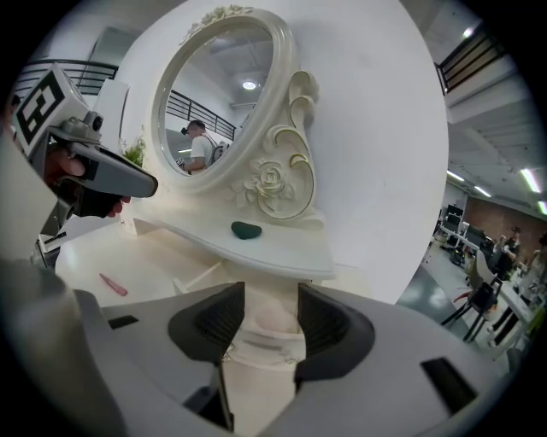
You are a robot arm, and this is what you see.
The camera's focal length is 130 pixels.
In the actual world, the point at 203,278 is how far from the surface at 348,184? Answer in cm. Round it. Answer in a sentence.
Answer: They're about 29 centimetres apart.
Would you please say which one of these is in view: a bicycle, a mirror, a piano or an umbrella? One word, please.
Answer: Mirror
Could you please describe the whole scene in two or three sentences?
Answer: A wide-angle view looks past grey and black gripper jaws at a white dressing table with an ornate oval mirror, with a dark green object and a pinkish one resting on its surfaces. Another gripper-like device is held in a hand on the left, and a person in a cap is reflected in the glass. On the right, a large indoor workspace with desks, equipment and ceiling lights can be seen.
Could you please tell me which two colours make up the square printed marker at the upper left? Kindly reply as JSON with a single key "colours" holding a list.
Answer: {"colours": ["black", "white"]}
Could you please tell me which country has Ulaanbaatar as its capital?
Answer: Mongolia
